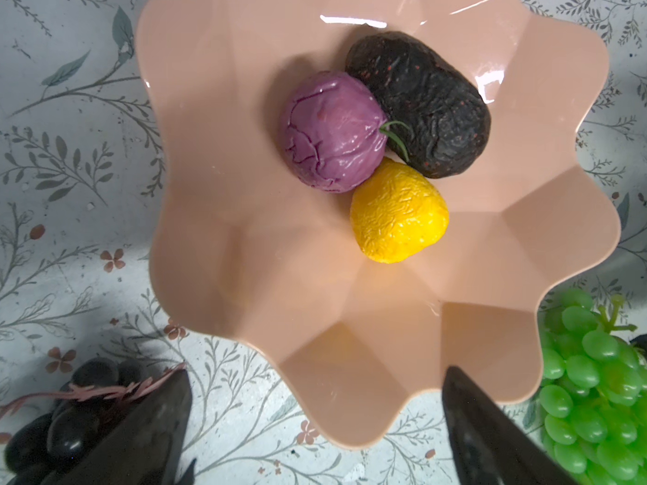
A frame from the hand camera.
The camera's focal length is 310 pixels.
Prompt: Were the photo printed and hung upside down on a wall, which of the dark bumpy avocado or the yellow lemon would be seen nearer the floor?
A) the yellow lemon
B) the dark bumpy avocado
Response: B) the dark bumpy avocado

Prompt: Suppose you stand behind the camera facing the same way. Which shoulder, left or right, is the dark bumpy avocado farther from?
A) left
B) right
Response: A) left

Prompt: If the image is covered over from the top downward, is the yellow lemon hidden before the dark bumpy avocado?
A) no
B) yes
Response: A) no

